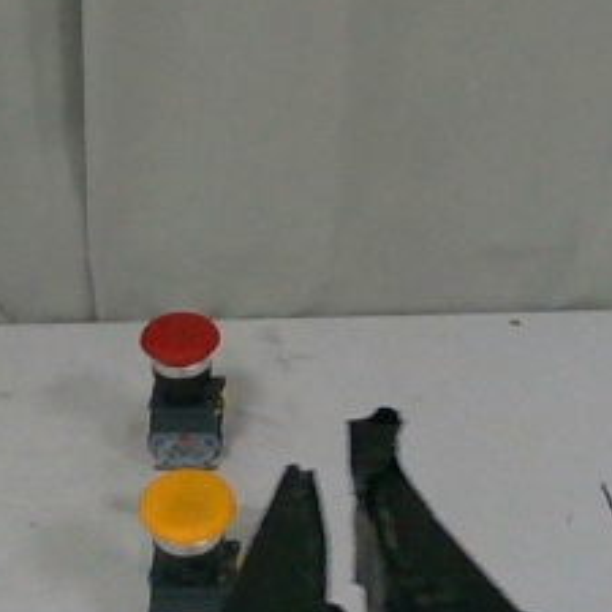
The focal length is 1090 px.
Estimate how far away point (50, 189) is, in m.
0.590
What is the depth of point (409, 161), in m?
0.581
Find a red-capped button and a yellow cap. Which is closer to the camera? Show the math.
Red-capped button: pixel (183, 338), depth ~ 51.8 cm
Yellow cap: pixel (189, 501), depth ~ 42.3 cm
Compare the depths: 42.3 < 51.8
Closer to the camera: yellow cap
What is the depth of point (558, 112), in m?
0.559
